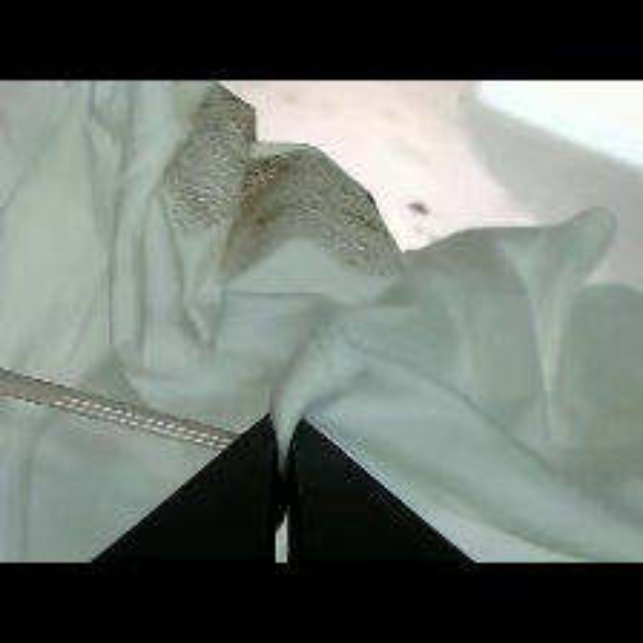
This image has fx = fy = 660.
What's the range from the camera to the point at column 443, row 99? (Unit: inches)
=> Roughly 15.5 in.
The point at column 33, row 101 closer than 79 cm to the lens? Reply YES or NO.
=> YES
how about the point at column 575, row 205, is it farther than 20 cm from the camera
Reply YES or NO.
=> YES
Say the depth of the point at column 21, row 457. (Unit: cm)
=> 46.4 cm.
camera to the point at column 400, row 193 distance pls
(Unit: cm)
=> Approximately 40.4 cm.
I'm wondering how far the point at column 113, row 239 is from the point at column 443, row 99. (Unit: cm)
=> Just about 22.3 cm.
